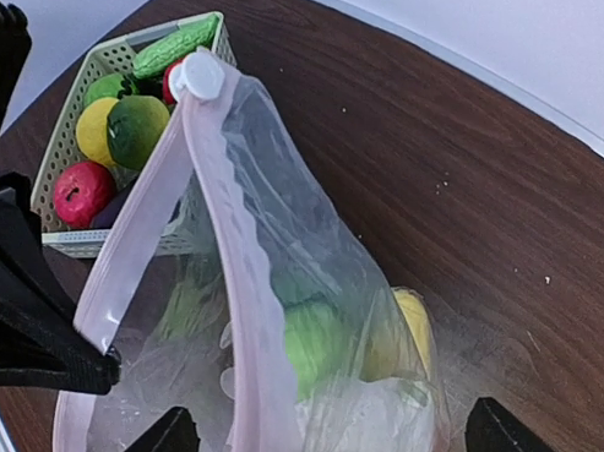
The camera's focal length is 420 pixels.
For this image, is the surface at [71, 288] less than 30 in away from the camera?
Yes
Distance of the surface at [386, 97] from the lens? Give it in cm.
Its depth is about 45.0 cm.
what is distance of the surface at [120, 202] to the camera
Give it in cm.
Approximately 38.8 cm.
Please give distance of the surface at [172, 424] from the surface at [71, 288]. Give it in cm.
That's roughly 42.6 cm.
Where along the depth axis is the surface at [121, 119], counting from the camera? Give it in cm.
35.6 cm.
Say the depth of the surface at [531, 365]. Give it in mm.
Estimated at 306 mm.
